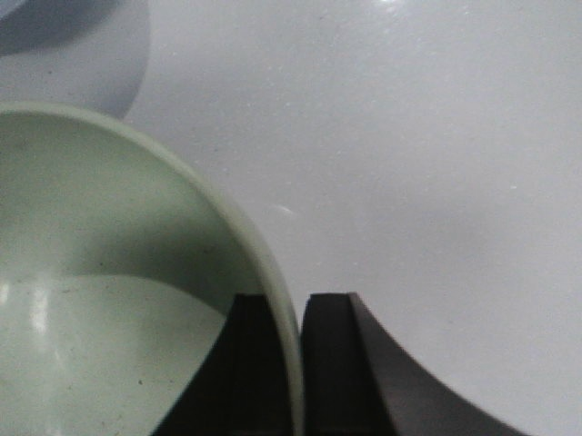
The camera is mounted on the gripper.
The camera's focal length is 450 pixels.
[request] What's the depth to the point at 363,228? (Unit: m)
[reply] 0.197
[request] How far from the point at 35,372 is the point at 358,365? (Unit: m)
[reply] 0.119
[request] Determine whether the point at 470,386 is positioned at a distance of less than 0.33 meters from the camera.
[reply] yes
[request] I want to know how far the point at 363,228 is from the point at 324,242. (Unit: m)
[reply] 0.018
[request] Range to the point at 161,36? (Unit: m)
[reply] 0.220
